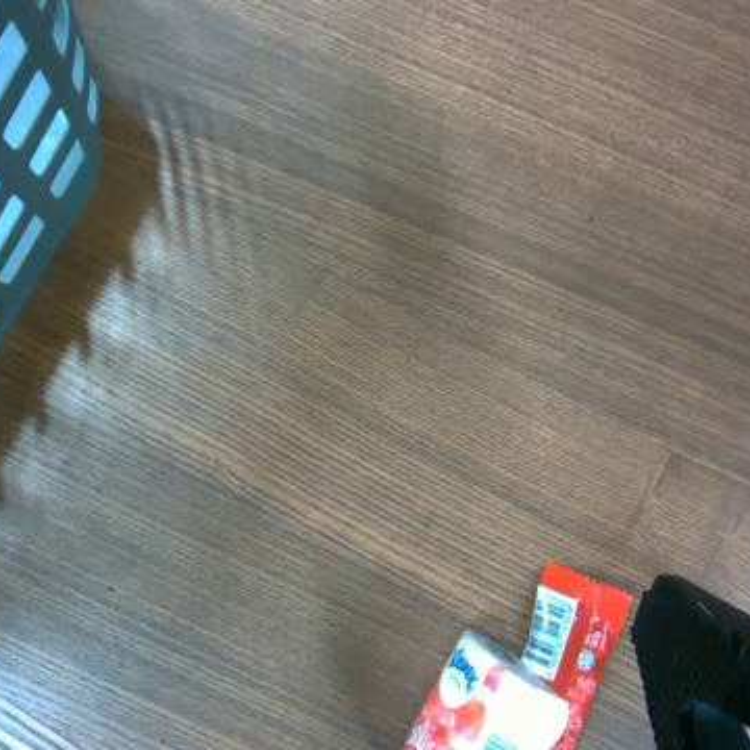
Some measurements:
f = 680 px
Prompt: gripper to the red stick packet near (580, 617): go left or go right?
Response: From what I can see, right.

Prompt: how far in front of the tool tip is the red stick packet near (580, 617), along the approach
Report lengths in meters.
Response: Around 0.129 m to go.

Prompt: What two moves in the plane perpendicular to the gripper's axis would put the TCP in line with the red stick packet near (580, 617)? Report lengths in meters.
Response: Shift 0.110 m right and 0.133 m down.

